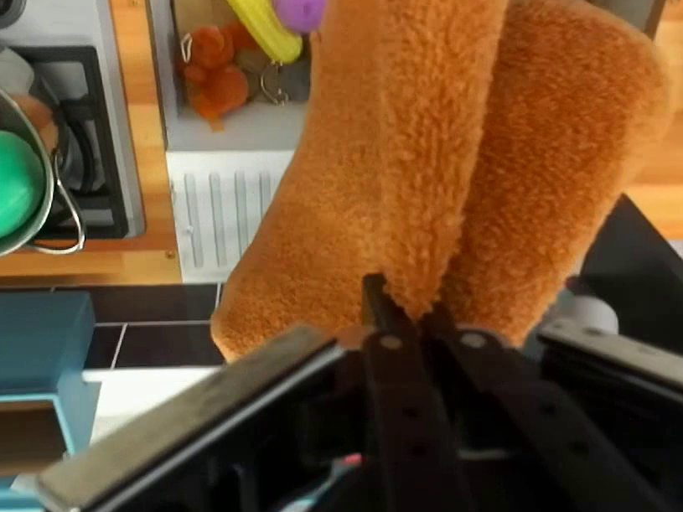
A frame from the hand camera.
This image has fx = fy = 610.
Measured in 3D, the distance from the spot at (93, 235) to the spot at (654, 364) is 40.6 cm.
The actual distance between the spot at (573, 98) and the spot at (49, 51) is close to 33.2 cm.
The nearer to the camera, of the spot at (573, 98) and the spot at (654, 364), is the spot at (654, 364).
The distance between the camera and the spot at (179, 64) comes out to 46.8 cm.
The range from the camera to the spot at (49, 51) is 37.5 cm.
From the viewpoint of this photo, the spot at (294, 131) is 47.5 cm away.
